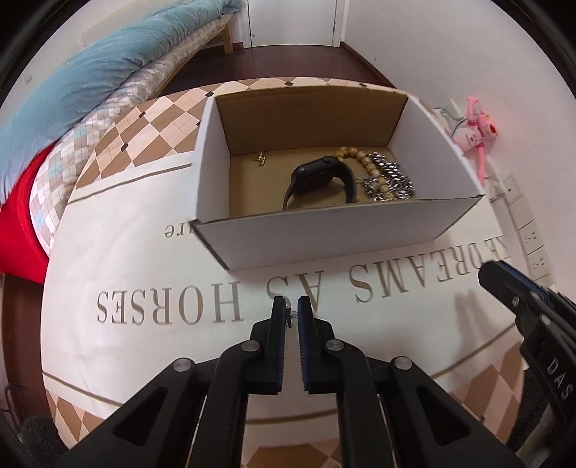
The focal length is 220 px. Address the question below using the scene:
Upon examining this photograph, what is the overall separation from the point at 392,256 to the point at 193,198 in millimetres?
149

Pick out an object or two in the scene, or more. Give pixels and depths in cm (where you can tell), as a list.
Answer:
- silver chain (392, 176)
- open white cardboard box (324, 234): 12.2 cm
- cream cloth (144, 274): 15.5 cm
- gold bead bracelet (367, 166)
- small earring (290, 317)
- black smartwatch (320, 176): 16.7 cm

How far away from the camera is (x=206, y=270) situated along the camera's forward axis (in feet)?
0.52

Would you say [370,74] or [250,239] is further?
[370,74]

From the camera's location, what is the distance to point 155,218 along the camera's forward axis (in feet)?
0.58

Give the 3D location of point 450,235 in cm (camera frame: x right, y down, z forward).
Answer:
(15.6, -0.8, 17.3)

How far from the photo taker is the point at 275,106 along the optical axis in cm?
15.9

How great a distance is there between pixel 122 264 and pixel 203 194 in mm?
126

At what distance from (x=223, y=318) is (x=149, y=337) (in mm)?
65

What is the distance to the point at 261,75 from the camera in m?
1.16

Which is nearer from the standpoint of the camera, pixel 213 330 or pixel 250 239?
pixel 250 239

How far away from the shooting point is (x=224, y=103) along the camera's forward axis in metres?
0.15

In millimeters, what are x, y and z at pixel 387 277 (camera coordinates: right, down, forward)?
(75, 25, 158)

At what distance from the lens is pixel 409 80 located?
2.774 ft

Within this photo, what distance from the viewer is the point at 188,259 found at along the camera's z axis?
162mm

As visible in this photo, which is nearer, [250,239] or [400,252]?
[250,239]

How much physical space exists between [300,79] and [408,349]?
1.253ft

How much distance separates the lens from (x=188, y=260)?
0.16 m
